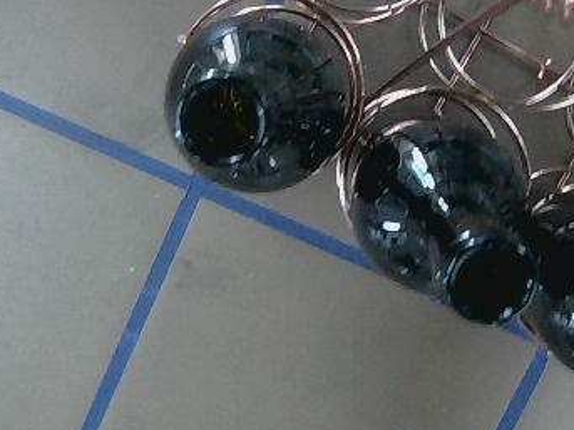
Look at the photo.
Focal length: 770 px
Depth to the point at (x=225, y=320), please. (Unit: cm) Answer in a sentence.
The camera is 48.0 cm from the point at (x=225, y=320).
Does the gap between the lens and the point at (x=300, y=96) exceed 37 cm? Reply YES or NO.
NO.
depth of the point at (x=250, y=40)
(Unit: cm) Tell me briefly.
Around 28.5 cm.
Does the point at (x=404, y=46) fall at a range of less than 90 cm from the camera? Reply YES or NO.
YES.
Please give distance of the point at (x=404, y=46) from the point at (x=225, y=320). (Unit: cm) Tell me briefly.
Around 19.8 cm, point to point.
Need depth of the point at (x=531, y=64) from the camera. (Unit: cm) Answer in a sentence.
The point at (x=531, y=64) sits about 44.2 cm away.
For this image, determine the depth of the point at (x=92, y=402). (Unit: cm) Answer in a sentence.
It's about 49.3 cm away.
How far away from the viewer does the point at (x=205, y=278) sit? (Unit: cm) Answer in a sentence.
It's about 47.7 cm away.
